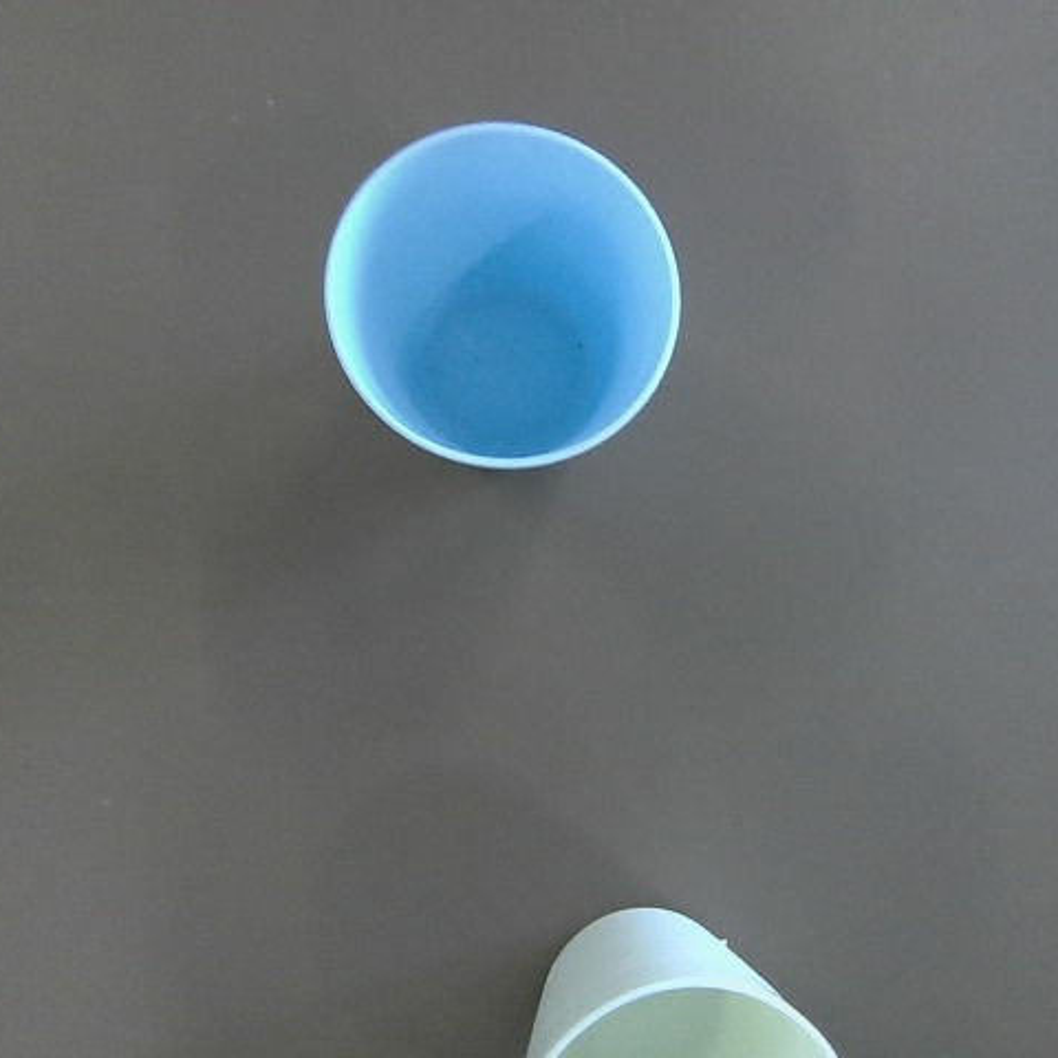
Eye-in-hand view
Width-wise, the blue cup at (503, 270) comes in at 7.6 cm.
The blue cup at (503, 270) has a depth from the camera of 29.3 cm.
